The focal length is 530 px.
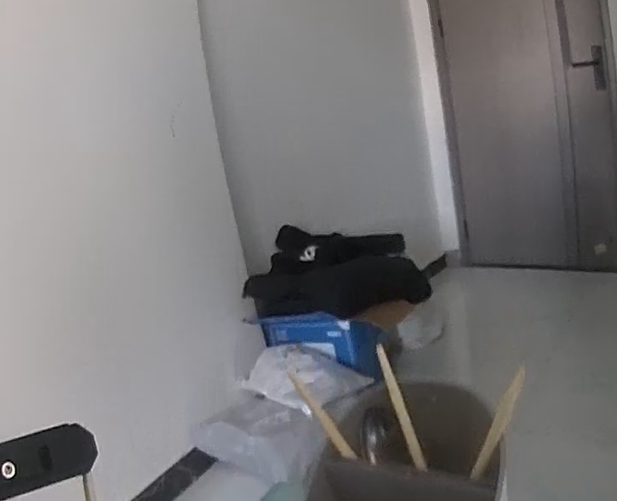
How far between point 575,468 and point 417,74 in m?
2.009

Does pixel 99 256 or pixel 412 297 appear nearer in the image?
pixel 99 256

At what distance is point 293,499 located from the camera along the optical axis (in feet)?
1.516

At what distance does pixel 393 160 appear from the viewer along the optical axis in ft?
7.406

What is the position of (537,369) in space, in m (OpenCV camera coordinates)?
(0.679, 0.340, 1.429)

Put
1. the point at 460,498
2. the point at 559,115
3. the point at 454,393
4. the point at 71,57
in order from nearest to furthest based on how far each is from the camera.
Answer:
1. the point at 460,498
2. the point at 454,393
3. the point at 71,57
4. the point at 559,115

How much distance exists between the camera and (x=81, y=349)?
1082 mm

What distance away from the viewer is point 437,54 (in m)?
2.432

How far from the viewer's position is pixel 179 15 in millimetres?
1316

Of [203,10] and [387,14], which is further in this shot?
[387,14]

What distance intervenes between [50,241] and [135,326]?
0.298 m

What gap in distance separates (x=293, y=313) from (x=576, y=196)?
1.564 meters

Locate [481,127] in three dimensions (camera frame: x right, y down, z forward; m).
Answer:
(0.792, -0.631, 2.426)

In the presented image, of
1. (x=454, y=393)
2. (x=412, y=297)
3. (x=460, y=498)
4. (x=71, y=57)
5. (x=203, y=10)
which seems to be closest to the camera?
(x=460, y=498)

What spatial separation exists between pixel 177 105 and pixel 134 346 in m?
0.612

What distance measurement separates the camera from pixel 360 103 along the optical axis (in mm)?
2055

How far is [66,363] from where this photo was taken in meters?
1.052

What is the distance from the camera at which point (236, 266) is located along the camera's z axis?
4.808ft

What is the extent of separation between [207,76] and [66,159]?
1.657ft

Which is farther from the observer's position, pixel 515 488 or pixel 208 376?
pixel 208 376

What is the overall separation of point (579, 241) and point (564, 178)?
1.030 ft

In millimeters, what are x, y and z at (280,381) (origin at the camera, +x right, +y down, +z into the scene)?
(-76, 337, 1344)

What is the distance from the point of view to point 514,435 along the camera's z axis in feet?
3.713
